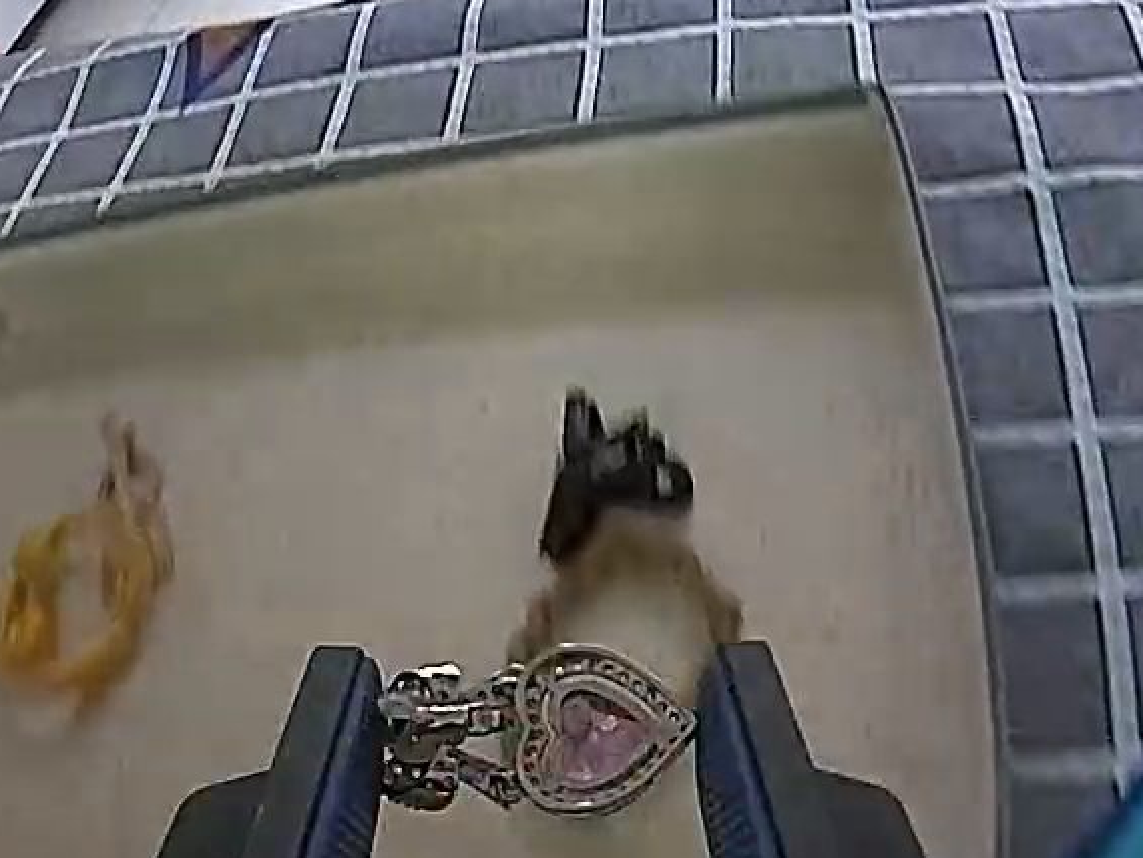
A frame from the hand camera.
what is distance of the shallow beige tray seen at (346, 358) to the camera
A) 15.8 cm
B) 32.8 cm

B) 32.8 cm

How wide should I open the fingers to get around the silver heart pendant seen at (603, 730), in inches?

0.7 in

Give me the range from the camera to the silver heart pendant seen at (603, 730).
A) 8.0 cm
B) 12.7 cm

B) 12.7 cm

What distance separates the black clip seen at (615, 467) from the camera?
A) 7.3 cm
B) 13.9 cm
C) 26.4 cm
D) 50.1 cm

C) 26.4 cm

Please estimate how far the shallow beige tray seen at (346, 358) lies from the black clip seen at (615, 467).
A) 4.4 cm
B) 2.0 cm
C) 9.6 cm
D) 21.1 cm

C) 9.6 cm

